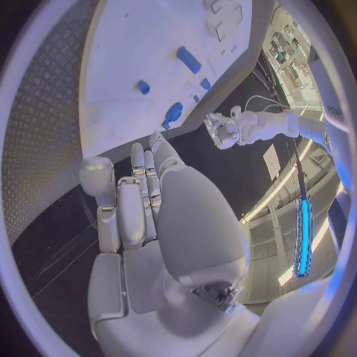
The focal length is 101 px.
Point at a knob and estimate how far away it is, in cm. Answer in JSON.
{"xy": [172, 113], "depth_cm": 26.0}
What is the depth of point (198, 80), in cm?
21.7
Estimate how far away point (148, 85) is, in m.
0.12
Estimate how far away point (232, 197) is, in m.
1.03
